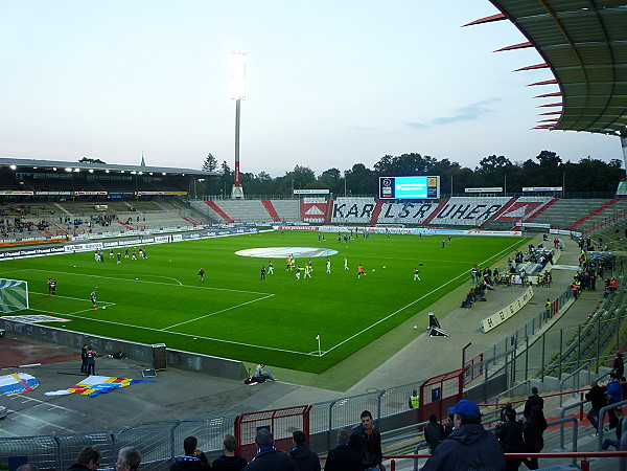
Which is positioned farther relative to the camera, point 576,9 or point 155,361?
point 155,361

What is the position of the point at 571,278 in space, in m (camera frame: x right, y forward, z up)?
(19.14, 39.34, -3.22)

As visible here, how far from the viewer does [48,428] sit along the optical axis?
48.6 ft

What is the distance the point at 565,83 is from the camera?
16.5 metres

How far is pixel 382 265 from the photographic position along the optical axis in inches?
1884

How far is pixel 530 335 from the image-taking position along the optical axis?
76.4ft

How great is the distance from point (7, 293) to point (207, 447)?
2299cm

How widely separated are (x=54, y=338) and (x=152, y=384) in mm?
8223

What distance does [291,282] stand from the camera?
1524 inches

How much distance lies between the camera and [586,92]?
17.6m

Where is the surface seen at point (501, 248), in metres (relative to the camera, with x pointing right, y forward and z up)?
(21.45, 60.53, -1.49)

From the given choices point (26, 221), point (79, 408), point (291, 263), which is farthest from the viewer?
point (26, 221)

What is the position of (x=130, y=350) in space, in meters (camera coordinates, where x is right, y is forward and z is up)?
(-7.38, 21.31, -4.61)

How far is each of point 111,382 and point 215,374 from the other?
361 cm

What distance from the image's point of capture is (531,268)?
39.9 meters

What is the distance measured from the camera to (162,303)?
3228cm

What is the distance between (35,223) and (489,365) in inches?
2813

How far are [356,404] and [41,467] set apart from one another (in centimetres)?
834

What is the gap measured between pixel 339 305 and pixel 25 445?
22013mm

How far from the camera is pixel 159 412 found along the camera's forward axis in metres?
16.0

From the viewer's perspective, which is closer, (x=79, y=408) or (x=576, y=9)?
(x=576, y=9)

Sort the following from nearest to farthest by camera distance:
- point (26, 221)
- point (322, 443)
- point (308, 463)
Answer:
point (308, 463)
point (322, 443)
point (26, 221)

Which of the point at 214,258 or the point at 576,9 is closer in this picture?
the point at 576,9
